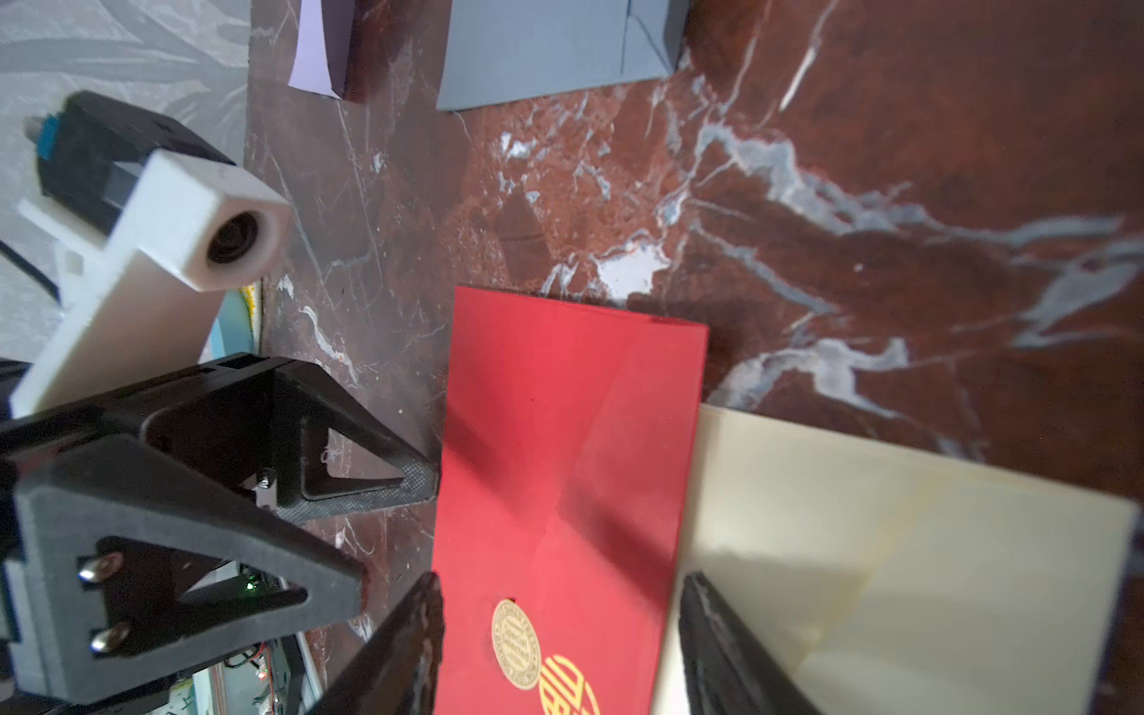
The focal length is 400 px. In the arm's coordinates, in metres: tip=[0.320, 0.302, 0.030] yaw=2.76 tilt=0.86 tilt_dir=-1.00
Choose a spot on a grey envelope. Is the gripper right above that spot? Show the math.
Grey envelope: at (526, 48)
Where the gripper would land: (613, 558)
Gap right in the picture ≈ -0.035 m
Gap up in the picture ≈ 0.146 m
Picture right, in the arm's axes = (cos(yaw), sin(yaw)) = (cos(2.76), sin(2.76)) = (-0.928, 0.372)
Picture up, in the arm's axes = (-sin(yaw), cos(yaw)) = (-0.372, -0.928)
Move = gap right * picture right + gap up * picture up = -0.035 * (-0.928, 0.372) + 0.146 * (-0.372, -0.928) = (-0.022, -0.149) m
Goal = tip + move = (0.320, 0.302) + (-0.022, -0.149) = (0.298, 0.153) m
Length of the move = sqrt((-0.022)^2 + (-0.149)^2) = 0.151 m
Lined up (within 0.02 m)? 0.151 >= 0.02, so no
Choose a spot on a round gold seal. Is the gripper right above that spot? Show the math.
Round gold seal: at (514, 636)
Where the gripper would land: (613, 558)
Gap right in the picture ≈ -0.042 m
Gap up in the picture ≈ -0.040 m
Picture right, in the arm's axes = (cos(yaw), sin(yaw)) = (cos(2.76), sin(2.76)) = (-0.928, 0.372)
Picture up, in the arm's axes = (-sin(yaw), cos(yaw)) = (-0.372, -0.928)
Move = gap right * picture right + gap up * picture up = -0.042 * (-0.928, 0.372) + (-0.040) * (-0.372, -0.928) = (0.054, 0.021) m
Goal = tip + move = (0.320, 0.302) + (0.054, 0.021) = (0.374, 0.323) m
Length of the move = sqrt(0.054^2 + 0.021^2) = 0.058 m
Lined up (within 0.02 m)? 0.058 >= 0.02, so no
